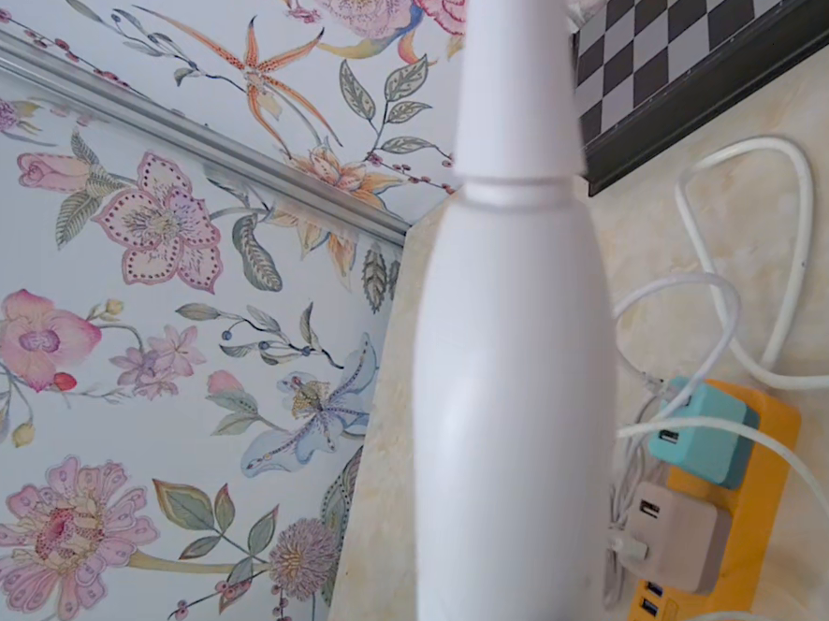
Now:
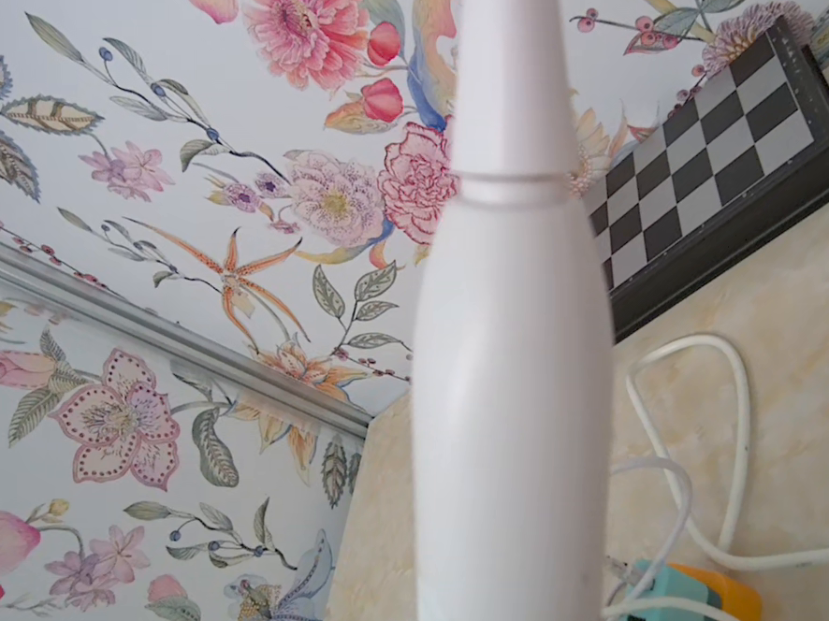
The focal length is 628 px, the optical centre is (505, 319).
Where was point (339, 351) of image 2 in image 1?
[372, 156]
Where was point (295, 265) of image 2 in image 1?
[319, 60]
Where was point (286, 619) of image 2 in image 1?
[336, 412]
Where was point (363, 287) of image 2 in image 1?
[393, 85]
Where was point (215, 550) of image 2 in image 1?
[265, 349]
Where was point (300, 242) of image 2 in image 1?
[323, 33]
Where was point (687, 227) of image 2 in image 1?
[761, 6]
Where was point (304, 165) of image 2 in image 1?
out of view
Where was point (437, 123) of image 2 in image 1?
out of view
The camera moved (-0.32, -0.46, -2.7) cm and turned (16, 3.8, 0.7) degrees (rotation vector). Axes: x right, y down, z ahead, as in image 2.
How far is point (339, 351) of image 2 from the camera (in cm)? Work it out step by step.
In image 1: (372, 156)
Lens distortion: small, but non-square pixels can throw off triangulation
Depth ≈ 86.4 cm
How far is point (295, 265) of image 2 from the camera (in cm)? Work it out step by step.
In image 1: (319, 60)
Lens distortion: small, but non-square pixels can throw off triangulation
Depth ≈ 74.8 cm
